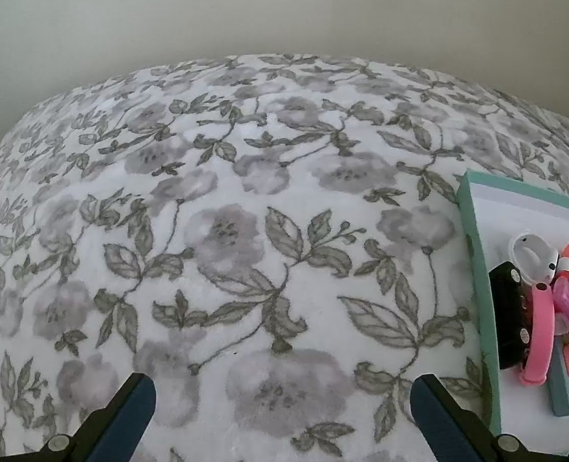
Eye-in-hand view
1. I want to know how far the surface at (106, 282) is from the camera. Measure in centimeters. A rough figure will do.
23cm
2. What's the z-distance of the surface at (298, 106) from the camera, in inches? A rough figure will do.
14in
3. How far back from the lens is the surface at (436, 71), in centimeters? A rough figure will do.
43cm
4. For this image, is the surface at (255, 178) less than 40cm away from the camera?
Yes
